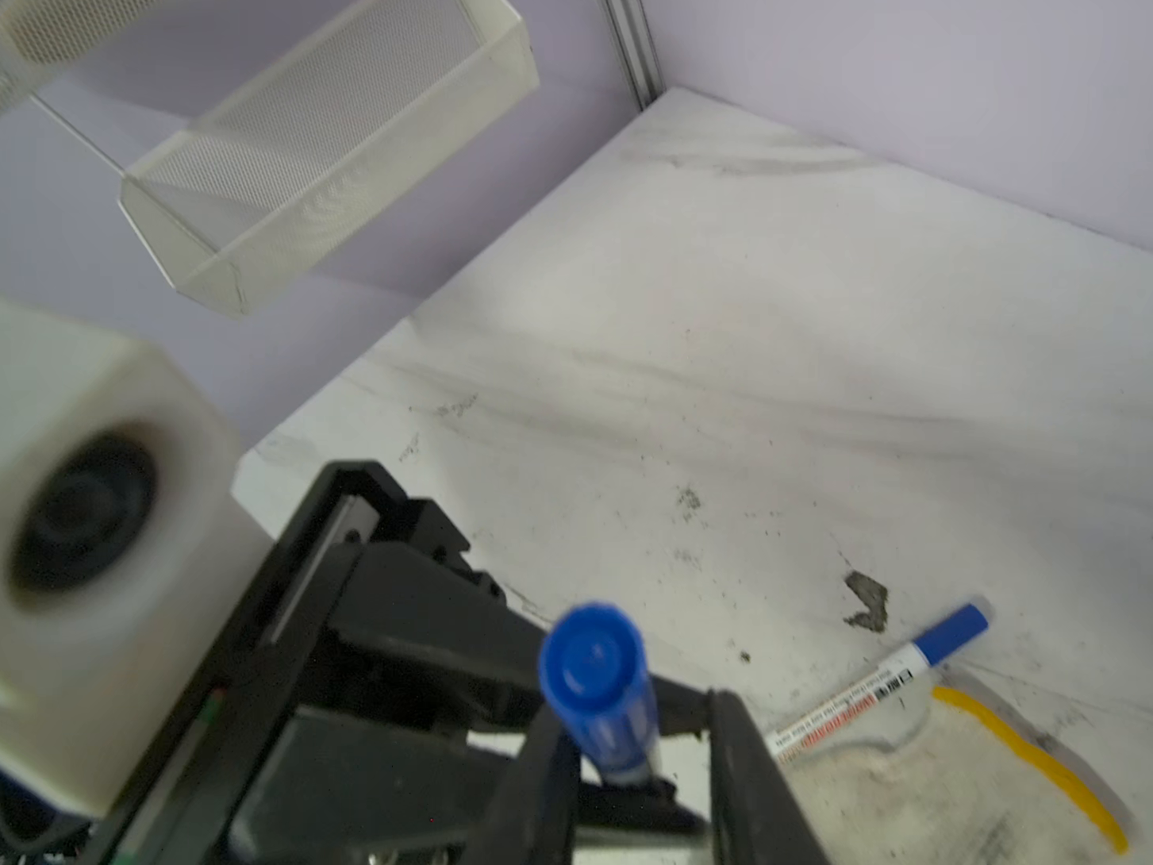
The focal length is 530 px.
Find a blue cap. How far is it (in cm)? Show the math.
Position in the image: (595, 681)
Endpoints: (550, 706), (651, 685)
Apparent span = sqrt((651 - 550)^2 + (706 - 685)^2) = 103 px
Physical span: about 1.2 cm
Depth = focal length * physical span / apparent span = 530 * 1.2 / 103 = 6.2 cm
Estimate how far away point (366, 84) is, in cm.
47.9
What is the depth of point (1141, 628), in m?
0.245
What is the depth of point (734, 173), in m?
0.517
